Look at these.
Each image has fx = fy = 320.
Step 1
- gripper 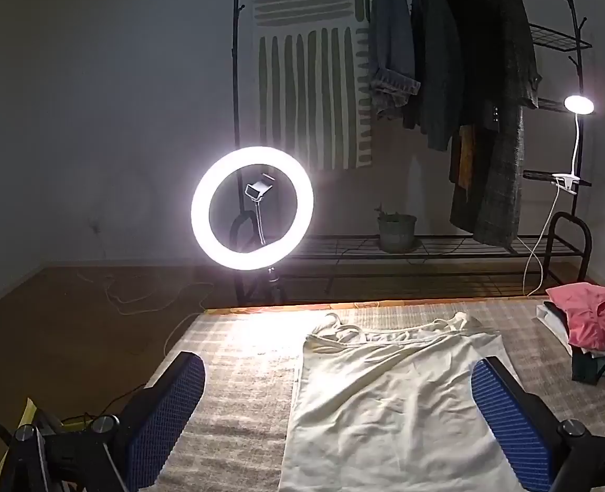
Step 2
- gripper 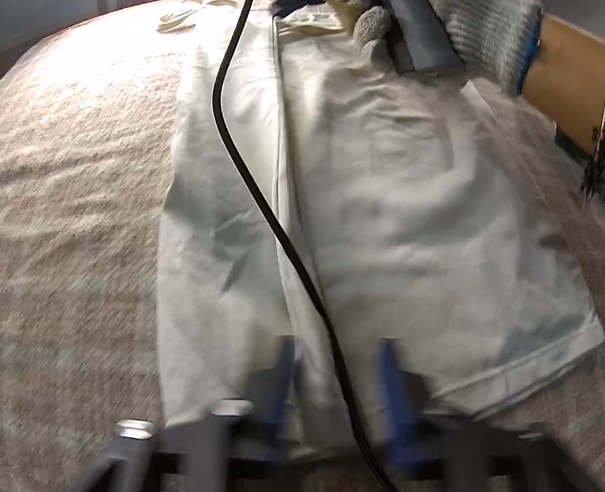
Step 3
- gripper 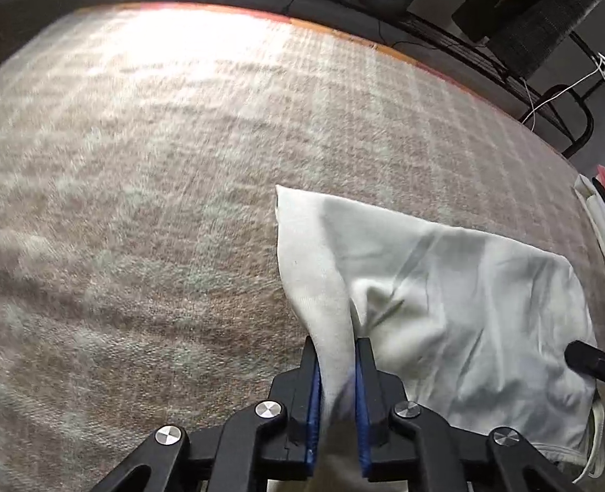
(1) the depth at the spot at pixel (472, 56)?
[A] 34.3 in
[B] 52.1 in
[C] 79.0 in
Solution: A
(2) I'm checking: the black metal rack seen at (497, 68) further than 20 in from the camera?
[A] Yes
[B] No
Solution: A
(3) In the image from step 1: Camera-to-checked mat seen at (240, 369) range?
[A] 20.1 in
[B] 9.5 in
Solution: A
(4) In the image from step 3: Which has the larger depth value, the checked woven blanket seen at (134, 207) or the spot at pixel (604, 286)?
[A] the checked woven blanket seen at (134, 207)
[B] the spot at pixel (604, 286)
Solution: B
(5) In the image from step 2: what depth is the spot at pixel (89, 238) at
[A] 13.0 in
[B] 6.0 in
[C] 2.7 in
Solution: B
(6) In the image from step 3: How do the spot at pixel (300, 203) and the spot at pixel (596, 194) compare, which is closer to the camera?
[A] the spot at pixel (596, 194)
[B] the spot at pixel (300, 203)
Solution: B
